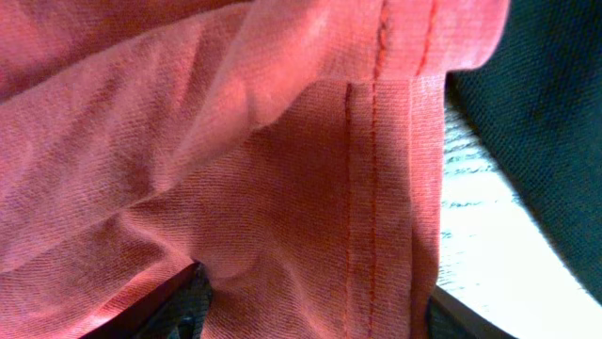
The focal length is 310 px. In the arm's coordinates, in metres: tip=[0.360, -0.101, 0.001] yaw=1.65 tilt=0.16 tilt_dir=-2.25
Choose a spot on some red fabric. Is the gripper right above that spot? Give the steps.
Red fabric: pixel (222, 126)
Going straight down, the gripper lands at: (297, 280)
Error right in the image ≈ -0.017 m
Error up in the image ≈ 0.050 m
Image right, in the arm's axes = (cos(yaw), sin(yaw)) = (cos(1.65), sin(1.65)) = (-0.079, 0.997)
Image up, in the arm's axes = (-sin(yaw), cos(yaw)) = (-0.997, -0.079)
Move = error right × image right + error up × image up = -0.017 × (-0.079, 0.997) + 0.050 × (-0.997, -0.079) = (-0.049, -0.021) m
Goal = tip + move = (0.360, -0.101) + (-0.049, -0.021) = (0.311, -0.122) m
Length of the move = √((-0.049)² + (-0.021)²) = 0.053 m
Lined up (within 0.02 m)? 0.053 ≥ 0.02, so no
